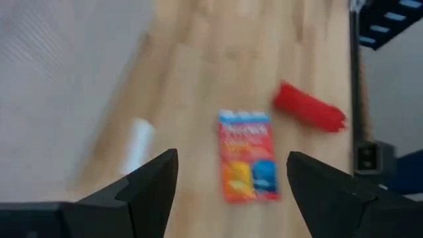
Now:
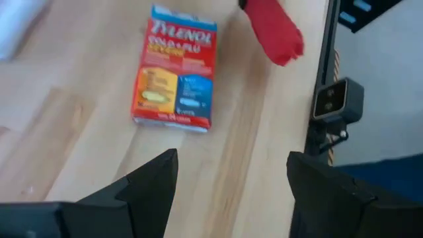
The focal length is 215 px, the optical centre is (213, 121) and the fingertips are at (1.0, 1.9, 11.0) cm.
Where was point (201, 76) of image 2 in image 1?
[265, 160]
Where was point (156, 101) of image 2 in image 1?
[239, 188]
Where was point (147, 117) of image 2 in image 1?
[236, 201]
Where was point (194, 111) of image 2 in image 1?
[266, 189]
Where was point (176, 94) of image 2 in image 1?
[251, 178]
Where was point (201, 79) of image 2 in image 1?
[265, 162]
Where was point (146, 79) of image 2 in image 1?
[228, 171]
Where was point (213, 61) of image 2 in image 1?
[271, 146]
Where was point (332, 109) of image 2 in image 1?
[370, 167]
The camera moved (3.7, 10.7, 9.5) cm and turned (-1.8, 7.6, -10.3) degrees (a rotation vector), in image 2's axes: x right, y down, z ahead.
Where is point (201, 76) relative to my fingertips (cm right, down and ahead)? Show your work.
In image 1: (265, 160)
Lens distortion: small
With the camera's turn undone = (265, 160) rotated by (1.8, -7.6, 10.3) degrees = (229, 158)
Disparity in y = 158 − 76 = 82 px
Pixels from centre = 158 − 121 = 37 px
Depth = (focal length × move down − pixels from centre × move ahead) / disparity = (215 × 10.7 − 37 × 9.5) / 82 = (2300.5 − 351.5) / 82 = 1949 / 82 = 23.8 cm
Right of the camera = (x − centre x) × depth / focal length = (201 − 213) × 23.8 / 215 = -1.3 cm
Down from the camera = (y − centre y) × depth / focal length = (76 − 121) × 23.8 / 215 = -5.0 cm
Offset = (right, down, depth) − fingertips = (-1.3, -5.0, 23.8) − (1.0, 1.9, 11.0) = (-2.3, -6.9, 12.8) cm
Between the fingers? no
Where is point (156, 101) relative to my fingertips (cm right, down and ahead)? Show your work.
In image 1: (239, 188)
Lens distortion: small
With the camera's turn undone = (239, 188) rotated by (1.8, -7.6, 10.3) degrees = (199, 181)
Disparity in y = 181 − 101 = 80 px
Pixels from centre = 181 − 121 = 60 px
Depth = (focal length × move down − pixels from centre × move ahead) / disparity = (215 × 10.7 − 60 × 9.5) / 80 = (2300.5 − 570) / 80 = 1730.5 / 80 = 21.6 cm
Right of the camera = (x − centre x) × depth / focal length = (156 − 213) × 21.6 / 215 = -5.7 cm
Down from the camera = (y − centre y) × depth / focal length = (101 − 121) × 21.6 / 215 = -2.0 cm
Offset = (right, down, depth) − fingertips = (-5.7, -2.0, 21.6) − (1.0, 1.9, 11.0) = (-6.7, -3.9, 10.6) cm
Between the fingers? no
